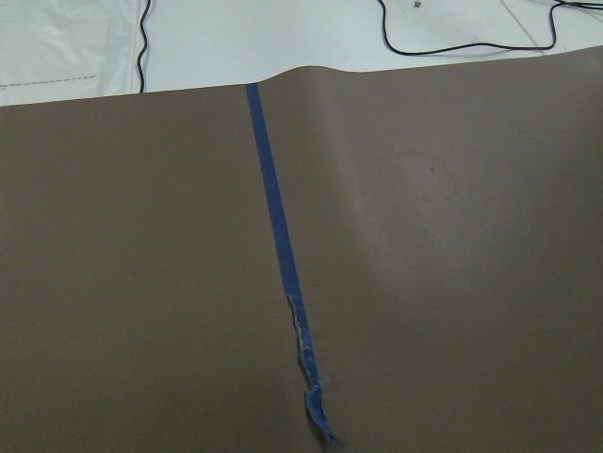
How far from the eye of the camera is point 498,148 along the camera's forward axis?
342 millimetres

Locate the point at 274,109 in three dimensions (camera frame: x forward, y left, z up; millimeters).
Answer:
(357, 22, 98)

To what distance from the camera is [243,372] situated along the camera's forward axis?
24.2 centimetres

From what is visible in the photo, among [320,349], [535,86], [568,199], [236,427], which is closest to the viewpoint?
[236,427]

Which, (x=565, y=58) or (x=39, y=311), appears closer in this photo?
(x=39, y=311)

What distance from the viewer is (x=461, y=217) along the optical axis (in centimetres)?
30.4

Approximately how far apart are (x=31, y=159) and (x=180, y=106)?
0.116m

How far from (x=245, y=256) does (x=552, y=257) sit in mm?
202

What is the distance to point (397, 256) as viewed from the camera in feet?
0.937

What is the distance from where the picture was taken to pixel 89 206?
11.79 inches

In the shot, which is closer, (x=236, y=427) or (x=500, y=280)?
(x=236, y=427)

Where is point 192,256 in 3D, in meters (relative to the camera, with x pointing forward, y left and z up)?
(0.281, 0.070, -0.017)

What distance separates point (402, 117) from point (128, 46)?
1.295ft

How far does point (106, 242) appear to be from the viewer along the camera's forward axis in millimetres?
285

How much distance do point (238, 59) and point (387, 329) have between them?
42.8 centimetres

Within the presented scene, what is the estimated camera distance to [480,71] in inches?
15.55

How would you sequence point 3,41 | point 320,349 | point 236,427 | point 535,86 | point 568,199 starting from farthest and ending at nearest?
point 3,41 > point 535,86 > point 568,199 > point 320,349 > point 236,427

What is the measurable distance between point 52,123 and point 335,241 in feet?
0.791

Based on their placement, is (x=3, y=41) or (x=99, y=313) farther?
(x=3, y=41)

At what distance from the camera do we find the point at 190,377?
9.44 inches

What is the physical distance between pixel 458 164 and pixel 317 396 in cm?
20.1

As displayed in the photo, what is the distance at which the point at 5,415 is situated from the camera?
0.225 metres

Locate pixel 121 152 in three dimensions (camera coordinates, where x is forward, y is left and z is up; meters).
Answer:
(0.327, 0.135, 0.057)
